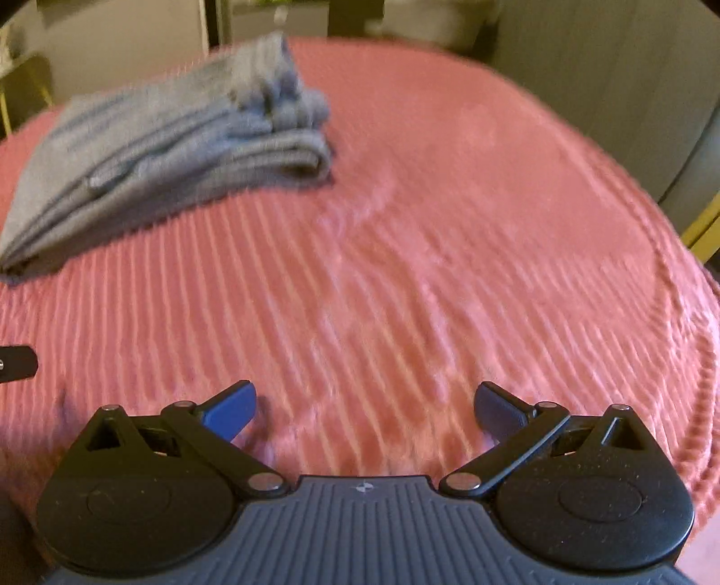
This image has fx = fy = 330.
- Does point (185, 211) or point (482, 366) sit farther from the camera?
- point (185, 211)
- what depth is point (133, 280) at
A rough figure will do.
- 188 mm
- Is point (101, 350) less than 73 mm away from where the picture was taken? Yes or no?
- no
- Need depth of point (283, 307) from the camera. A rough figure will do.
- 180 mm
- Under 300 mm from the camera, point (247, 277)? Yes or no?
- yes
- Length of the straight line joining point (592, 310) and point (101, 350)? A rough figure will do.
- 336 mm
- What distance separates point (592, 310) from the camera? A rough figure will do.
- 208 mm
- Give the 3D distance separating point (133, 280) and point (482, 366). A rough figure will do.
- 228 mm
